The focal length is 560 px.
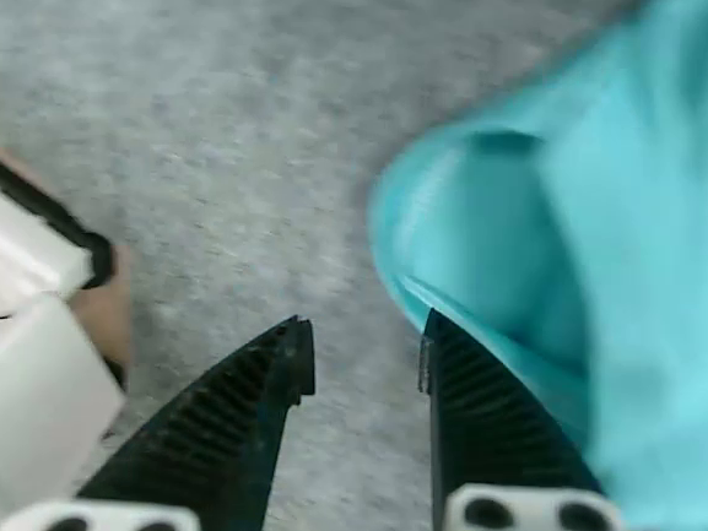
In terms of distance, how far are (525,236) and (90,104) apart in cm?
12.1

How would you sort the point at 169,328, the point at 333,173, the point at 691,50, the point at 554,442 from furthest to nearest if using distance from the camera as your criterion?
the point at 169,328, the point at 333,173, the point at 691,50, the point at 554,442

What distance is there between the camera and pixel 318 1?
0.423 ft

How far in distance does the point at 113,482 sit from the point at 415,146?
0.101 meters

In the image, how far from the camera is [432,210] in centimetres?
15.0

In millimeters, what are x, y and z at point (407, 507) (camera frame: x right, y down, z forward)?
(20, 91, 212)

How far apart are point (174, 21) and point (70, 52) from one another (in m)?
0.030

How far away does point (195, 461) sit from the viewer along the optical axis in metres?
0.088

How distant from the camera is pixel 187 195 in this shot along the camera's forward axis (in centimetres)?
15.7

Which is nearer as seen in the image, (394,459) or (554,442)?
(554,442)

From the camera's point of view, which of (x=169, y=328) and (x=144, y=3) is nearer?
(x=144, y=3)

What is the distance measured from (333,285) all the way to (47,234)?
0.084 metres

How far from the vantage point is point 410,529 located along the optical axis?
8.58 inches

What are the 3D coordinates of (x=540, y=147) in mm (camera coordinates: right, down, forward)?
(45, -29, 136)

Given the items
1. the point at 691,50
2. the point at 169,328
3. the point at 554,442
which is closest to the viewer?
the point at 554,442

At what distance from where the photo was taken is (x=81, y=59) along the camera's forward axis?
0.463 ft

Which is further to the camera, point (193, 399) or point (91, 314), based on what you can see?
point (91, 314)

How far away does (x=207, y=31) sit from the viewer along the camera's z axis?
0.135 meters

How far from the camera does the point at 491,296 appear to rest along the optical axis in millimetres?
159

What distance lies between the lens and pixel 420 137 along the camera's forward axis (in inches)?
5.60

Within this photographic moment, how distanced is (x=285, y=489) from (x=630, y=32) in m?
0.185

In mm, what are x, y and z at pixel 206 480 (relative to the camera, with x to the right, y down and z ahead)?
(-22, 32, 84)

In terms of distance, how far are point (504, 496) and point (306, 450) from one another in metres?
0.133
